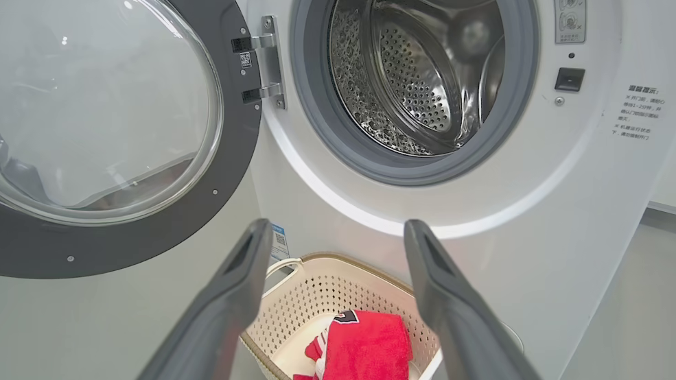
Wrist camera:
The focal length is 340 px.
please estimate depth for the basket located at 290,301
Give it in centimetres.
~59.4 cm
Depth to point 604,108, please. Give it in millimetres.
~318 mm
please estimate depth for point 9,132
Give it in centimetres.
~30.6 cm
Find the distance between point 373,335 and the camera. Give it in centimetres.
~48.9 cm
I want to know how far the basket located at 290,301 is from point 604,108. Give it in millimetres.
~515 mm
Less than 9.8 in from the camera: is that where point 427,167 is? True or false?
False
